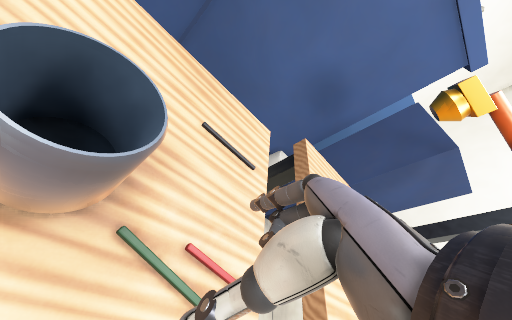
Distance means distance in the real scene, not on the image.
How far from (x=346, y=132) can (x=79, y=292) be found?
235.3 centimetres

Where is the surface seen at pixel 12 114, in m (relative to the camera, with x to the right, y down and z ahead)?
(-0.190, -0.036, 0.155)

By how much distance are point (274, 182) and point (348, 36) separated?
33.83 inches

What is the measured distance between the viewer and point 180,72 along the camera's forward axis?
35.5 centimetres

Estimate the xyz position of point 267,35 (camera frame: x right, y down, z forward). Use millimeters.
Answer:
(60, -648, 1032)

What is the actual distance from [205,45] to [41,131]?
1106mm

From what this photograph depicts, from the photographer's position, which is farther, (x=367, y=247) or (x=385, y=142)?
(x=385, y=142)

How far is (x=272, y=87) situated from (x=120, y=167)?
1214 mm

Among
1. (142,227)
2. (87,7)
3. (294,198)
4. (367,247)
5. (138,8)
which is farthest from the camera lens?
(138,8)

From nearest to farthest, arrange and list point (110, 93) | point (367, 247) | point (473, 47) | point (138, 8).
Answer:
point (367, 247), point (110, 93), point (138, 8), point (473, 47)

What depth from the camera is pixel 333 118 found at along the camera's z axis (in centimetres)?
135.4

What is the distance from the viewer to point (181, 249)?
224 millimetres

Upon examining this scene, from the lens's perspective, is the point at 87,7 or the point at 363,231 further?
the point at 87,7

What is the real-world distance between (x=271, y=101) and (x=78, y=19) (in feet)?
3.680

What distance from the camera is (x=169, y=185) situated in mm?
246

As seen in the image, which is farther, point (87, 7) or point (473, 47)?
point (473, 47)

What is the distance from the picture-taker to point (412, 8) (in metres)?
0.902

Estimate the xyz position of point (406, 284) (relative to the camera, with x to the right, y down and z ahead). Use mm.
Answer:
(37, 30, 49)

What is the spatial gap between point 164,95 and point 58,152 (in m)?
0.231

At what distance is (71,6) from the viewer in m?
0.251

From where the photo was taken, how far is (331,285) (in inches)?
15.28

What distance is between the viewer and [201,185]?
28.2 centimetres

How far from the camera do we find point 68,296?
0.484ft
